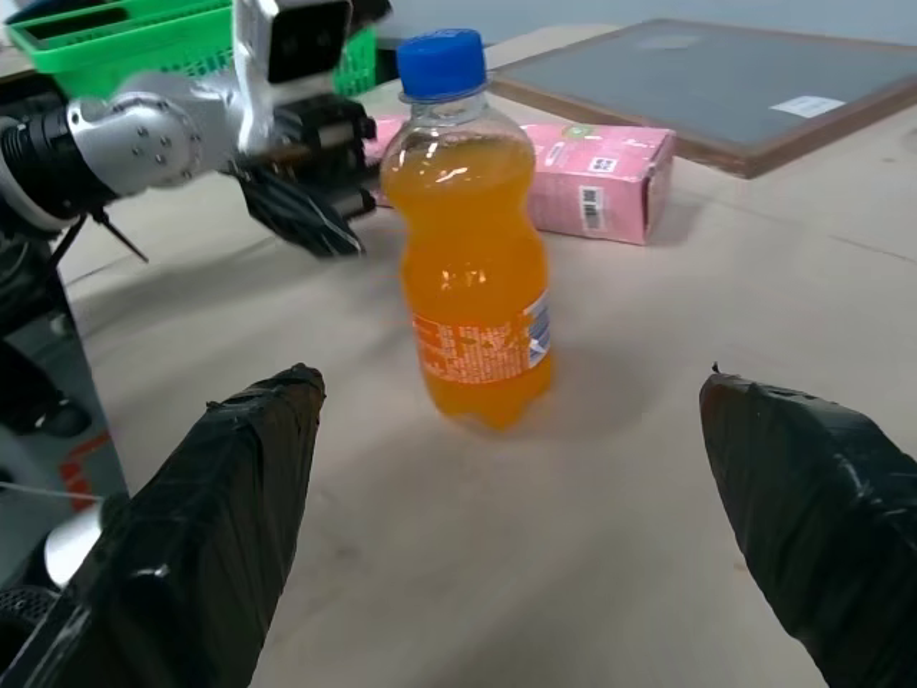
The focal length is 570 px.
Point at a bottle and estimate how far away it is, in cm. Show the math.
Position in the image: (470, 285)
Endpoints: (441, 30), (488, 426)
Span in pixels = sqrt((488 - 441)^2 + (426 - 30)^2) = 399 px
True span: about 15.2 cm
Distance from the camera = focal length * true span / span in pixels = 570 * 15.2 / 399 = 21.7 cm
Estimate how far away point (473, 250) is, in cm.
20.5
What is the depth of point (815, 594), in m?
0.069
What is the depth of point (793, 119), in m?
0.405
